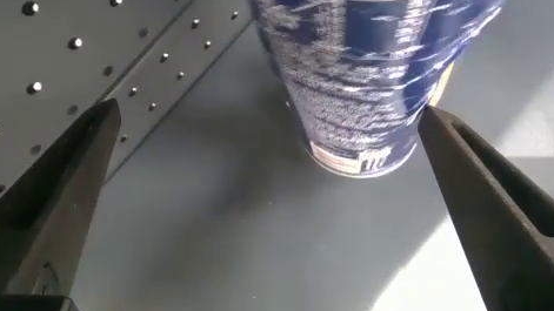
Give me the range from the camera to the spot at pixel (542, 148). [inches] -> That's 8.6 inches.
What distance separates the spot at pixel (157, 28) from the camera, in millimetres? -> Approximately 176 millimetres.
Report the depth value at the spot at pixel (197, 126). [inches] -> Looks like 8.9 inches.
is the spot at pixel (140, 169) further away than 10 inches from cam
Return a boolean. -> false
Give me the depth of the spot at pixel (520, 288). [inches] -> The depth is 3.4 inches.
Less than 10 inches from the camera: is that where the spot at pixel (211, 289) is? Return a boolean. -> true
